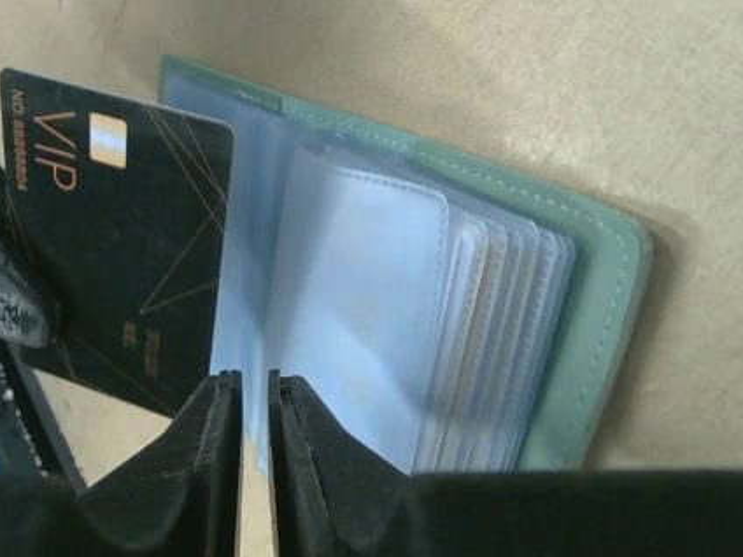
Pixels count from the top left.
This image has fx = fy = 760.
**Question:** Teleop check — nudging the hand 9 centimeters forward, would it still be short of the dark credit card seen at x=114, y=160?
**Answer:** no

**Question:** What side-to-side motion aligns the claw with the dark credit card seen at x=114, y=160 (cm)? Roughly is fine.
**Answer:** left: 3 centimeters

